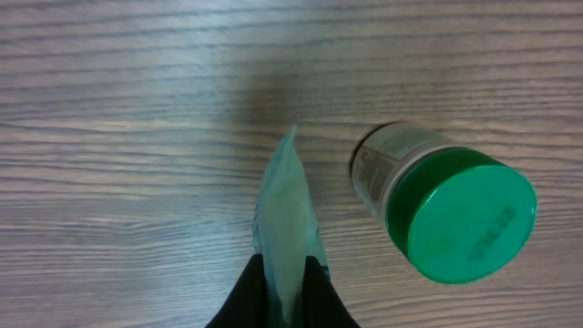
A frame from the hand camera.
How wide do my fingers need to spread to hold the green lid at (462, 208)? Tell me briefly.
The physical width of the green lid at (462, 208) comes out to 60 mm.
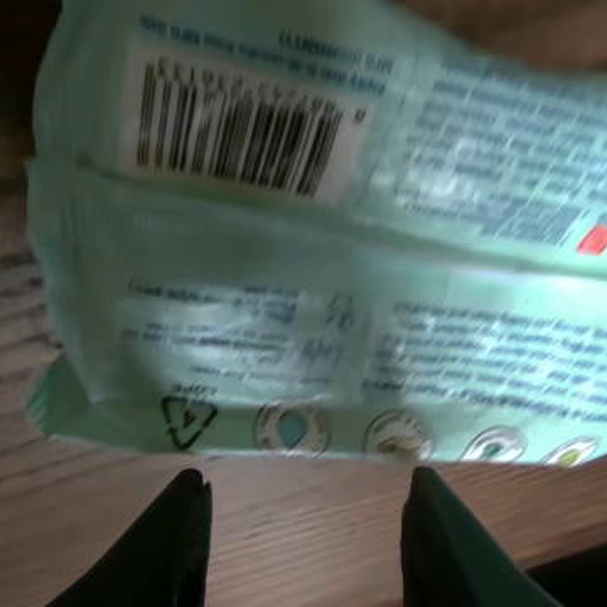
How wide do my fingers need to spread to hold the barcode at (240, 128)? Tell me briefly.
The physical width of the barcode at (240, 128) comes out to 13 mm.
